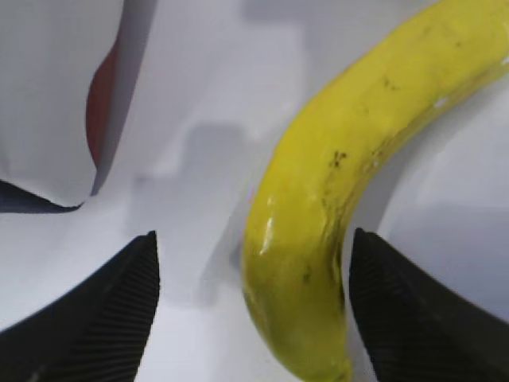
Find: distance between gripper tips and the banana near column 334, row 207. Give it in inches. Looks like 1.2 inches.
